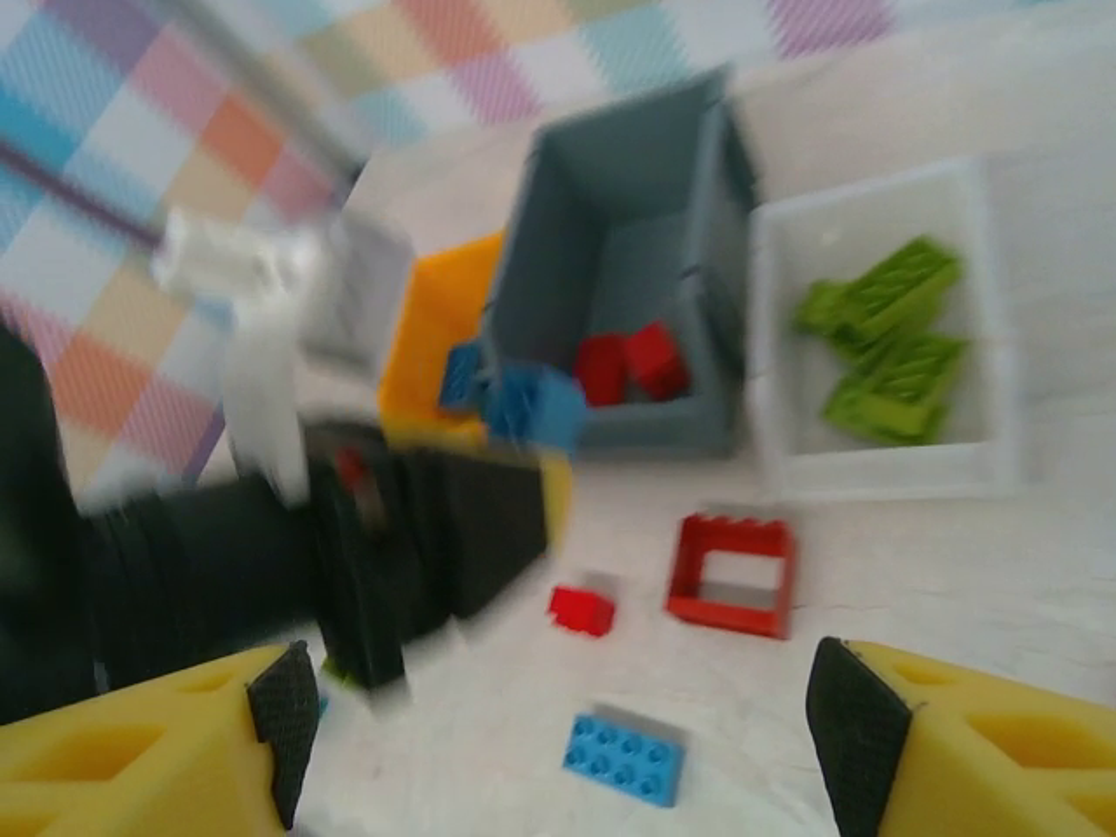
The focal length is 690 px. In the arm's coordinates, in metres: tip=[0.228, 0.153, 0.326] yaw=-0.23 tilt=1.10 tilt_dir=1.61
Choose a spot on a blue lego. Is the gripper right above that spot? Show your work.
Blue lego: at (640, 766)
Spot straight below the gripper: (866, 805)
Offset right in the picture ≈ -0.109 m
Offset up in the picture ≈ 0.022 m
Picture right, in the arm's axes = (cos(yaw), sin(yaw)) = (cos(-0.23), sin(-0.23)) = (0.974, -0.228)
Picture up, in the arm's axes = (-sin(yaw), cos(yaw)) = (0.228, 0.974)
Move = offset right · picture right + offset up · picture up = -0.109 · (0.974, -0.228) + 0.022 · (0.228, 0.974) = (-0.101, 0.046) m
New position = tip + move = (0.228, 0.153) + (-0.101, 0.046) = (0.127, 0.199) m
Distance to move = √((-0.101)² + 0.046²) = 0.111 m
Lined up (within 0.02 m)? 0.111 ≥ 0.02, so no
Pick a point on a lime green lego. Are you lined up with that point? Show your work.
Lime green lego: at (912, 278)
Spot straight below the gripper: (866, 805)
Offset right in the picture ≈ 0.093 m
Offset up in the picture ≈ 0.260 m
Picture right, in the arm's axes = (cos(yaw), sin(yaw)) = (cos(-0.23), sin(-0.23)) = (0.974, -0.228)
Picture up, in the arm's axes = (-sin(yaw), cos(yaw)) = (0.228, 0.974)
Move = offset right · picture right + offset up · picture up = 0.093 · (0.974, -0.228) + 0.260 · (0.228, 0.974) = (0.150, 0.232) m
New position = tip + move = (0.228, 0.153) + (0.150, 0.232) = (0.378, 0.385) m
Distance to move = √(0.150² + 0.232²) = 0.276 m
Lined up (within 0.02 m)? 0.276 ≥ 0.02, so no
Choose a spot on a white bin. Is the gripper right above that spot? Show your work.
White bin: at (830, 234)
Spot straight below the gripper: (866, 805)
Offset right in the picture ≈ 0.060 m, ignoring height (the point only appears left of the landing spot because of the viewpoint)
Offset up in the picture ≈ 0.307 m
Picture right, in the arm's axes = (cos(yaw), sin(yaw)) = (cos(-0.23), sin(-0.23)) = (0.974, -0.228)
Picture up, in the arm's axes = (-sin(yaw), cos(yaw)) = (0.228, 0.974)
Move = offset right · picture right + offset up · picture up = 0.060 · (0.974, -0.228) + 0.307 · (0.228, 0.974) = (0.128, 0.285) m
New position = tip + move = (0.228, 0.153) + (0.128, 0.285) = (0.356, 0.438) m
Distance to move = √(0.128² + 0.285²) = 0.312 m
Lined up (within 0.02 m)? 0.312 ≥ 0.02, so no
